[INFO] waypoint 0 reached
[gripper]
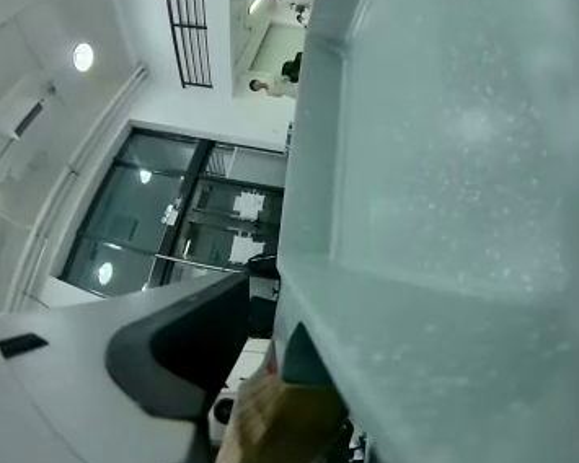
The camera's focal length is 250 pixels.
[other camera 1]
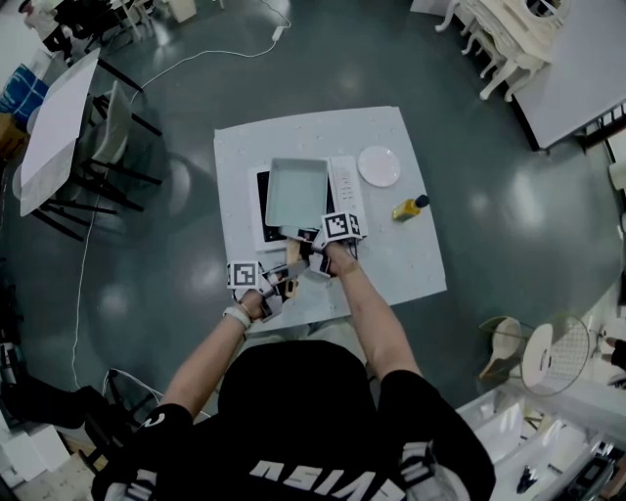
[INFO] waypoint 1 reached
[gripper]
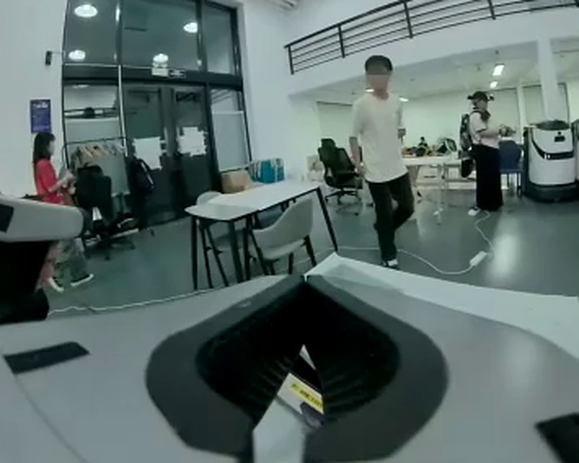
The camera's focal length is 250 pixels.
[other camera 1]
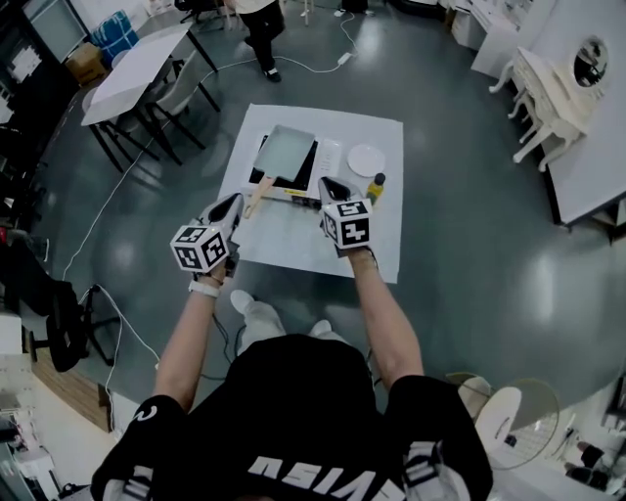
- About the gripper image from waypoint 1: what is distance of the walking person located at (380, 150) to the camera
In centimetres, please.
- Around 178 centimeters.
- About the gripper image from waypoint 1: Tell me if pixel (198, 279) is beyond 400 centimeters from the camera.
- Nope.
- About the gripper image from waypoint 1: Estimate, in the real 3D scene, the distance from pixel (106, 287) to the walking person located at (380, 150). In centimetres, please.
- Around 304 centimeters.
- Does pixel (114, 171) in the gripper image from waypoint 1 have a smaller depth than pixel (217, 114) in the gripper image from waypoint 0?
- Yep.
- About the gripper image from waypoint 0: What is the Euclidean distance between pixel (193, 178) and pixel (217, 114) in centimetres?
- Around 161 centimeters.
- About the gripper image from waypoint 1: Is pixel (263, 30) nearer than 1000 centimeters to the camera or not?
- Yep.
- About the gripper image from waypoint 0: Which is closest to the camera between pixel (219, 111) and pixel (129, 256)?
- Pixel (129, 256).
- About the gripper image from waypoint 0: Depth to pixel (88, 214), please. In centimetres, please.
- Around 449 centimeters.
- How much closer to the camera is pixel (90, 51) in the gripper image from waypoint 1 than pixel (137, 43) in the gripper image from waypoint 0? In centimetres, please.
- 132 centimeters.
